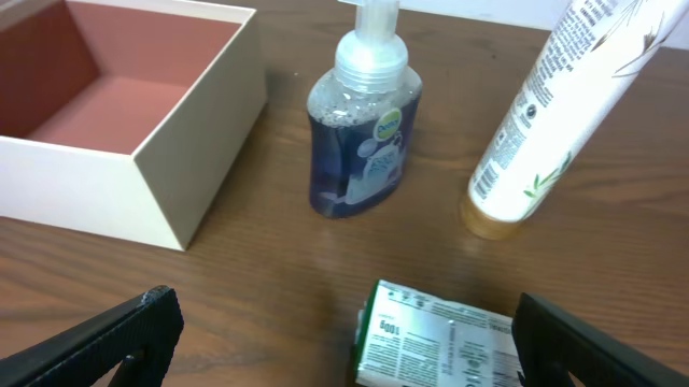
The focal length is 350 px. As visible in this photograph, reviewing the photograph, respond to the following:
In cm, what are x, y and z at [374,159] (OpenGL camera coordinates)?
(2.2, 2.1, -23.1)

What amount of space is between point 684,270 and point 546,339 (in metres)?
0.28

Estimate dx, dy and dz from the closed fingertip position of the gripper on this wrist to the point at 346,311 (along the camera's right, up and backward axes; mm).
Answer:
(3, -42, -129)

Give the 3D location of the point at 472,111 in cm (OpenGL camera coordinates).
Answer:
(14.0, 8.7, -37.4)

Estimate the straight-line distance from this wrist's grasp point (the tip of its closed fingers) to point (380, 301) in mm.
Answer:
111

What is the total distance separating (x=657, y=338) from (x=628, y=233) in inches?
3.38

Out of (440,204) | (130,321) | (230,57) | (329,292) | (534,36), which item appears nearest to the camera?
(130,321)

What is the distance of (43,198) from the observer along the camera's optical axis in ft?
0.72

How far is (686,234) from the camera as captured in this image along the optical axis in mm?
280

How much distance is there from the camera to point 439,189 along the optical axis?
0.30 metres

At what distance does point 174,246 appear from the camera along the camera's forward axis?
0.24m

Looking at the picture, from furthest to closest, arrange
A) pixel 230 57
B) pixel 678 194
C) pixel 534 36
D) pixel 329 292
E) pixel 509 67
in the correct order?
pixel 534 36 → pixel 509 67 → pixel 678 194 → pixel 230 57 → pixel 329 292

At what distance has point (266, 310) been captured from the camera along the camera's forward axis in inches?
8.72

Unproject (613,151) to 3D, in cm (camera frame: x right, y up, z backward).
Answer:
(27.1, 4.1, -34.4)

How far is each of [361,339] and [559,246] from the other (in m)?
0.18

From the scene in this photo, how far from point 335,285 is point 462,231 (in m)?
0.11

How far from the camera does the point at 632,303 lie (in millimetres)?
238

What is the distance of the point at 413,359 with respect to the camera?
182mm

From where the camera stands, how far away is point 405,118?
0.736ft

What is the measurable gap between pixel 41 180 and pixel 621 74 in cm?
30.6

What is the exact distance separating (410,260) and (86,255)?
0.23 meters

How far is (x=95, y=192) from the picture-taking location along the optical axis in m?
0.20

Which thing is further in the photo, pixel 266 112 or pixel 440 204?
pixel 266 112

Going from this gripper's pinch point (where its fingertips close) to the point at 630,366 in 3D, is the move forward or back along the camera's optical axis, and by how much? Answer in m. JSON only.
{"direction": "back", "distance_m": 0.038}

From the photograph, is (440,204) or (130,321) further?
(440,204)

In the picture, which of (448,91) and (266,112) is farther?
(448,91)

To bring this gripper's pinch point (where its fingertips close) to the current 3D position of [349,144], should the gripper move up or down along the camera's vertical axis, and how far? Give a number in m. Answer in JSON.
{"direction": "up", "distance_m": 0.063}
